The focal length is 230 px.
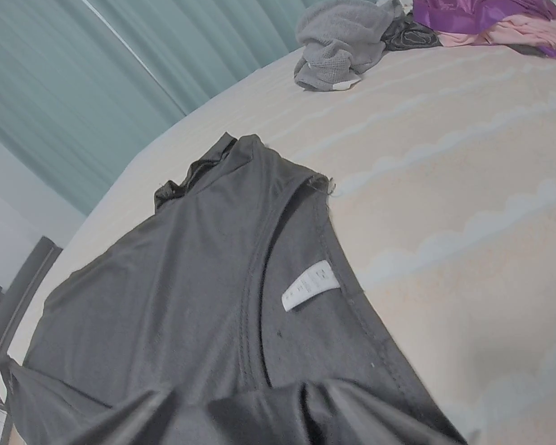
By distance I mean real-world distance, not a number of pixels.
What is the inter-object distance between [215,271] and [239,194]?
0.092 m

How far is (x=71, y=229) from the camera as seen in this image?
1778 mm

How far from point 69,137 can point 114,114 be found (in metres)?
0.515

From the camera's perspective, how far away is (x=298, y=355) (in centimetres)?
9.9

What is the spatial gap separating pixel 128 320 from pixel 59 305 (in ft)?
1.020

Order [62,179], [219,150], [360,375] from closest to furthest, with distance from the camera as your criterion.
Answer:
[360,375], [219,150], [62,179]

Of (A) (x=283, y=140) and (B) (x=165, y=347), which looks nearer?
(B) (x=165, y=347)

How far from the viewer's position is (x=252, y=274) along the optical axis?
0.485 ft

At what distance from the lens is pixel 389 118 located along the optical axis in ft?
0.691

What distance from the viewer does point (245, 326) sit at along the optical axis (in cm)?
12.1

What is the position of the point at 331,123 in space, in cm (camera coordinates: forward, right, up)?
(25.4, 6.0, 11.0)

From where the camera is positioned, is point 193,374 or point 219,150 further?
point 219,150

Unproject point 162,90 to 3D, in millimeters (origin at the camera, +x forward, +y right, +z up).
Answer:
(1361, -730, 913)

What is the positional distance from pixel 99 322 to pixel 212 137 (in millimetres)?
393

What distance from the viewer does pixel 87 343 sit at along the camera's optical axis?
7.23 inches

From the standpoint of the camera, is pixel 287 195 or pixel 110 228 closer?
pixel 287 195

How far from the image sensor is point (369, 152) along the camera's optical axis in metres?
0.189

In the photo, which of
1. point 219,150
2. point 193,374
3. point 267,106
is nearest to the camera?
point 193,374

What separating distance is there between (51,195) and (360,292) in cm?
271.9

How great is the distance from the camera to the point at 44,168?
1.540 metres

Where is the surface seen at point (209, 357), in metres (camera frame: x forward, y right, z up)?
(0.116, -0.039, -0.078)

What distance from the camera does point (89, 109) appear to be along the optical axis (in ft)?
4.428

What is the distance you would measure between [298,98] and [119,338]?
1.345 feet
